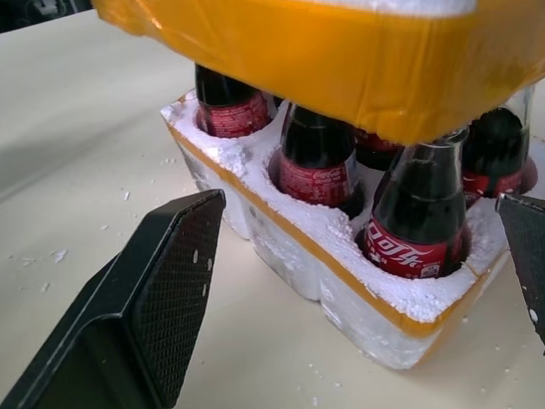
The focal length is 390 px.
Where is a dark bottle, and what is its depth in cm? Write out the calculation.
Pixel: (413, 233)
Opposite edges: (379, 199), (465, 205)
Size in pixels = √((465 - 379)² + (205 - 199)²) = 86 px
True size ≈ 4.1 cm
Depth = focal length × true size / size in pixels = 390 × 4.1 / 86 = 18.6 cm
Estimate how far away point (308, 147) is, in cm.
22.7
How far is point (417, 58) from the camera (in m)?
0.10
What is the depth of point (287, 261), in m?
0.27
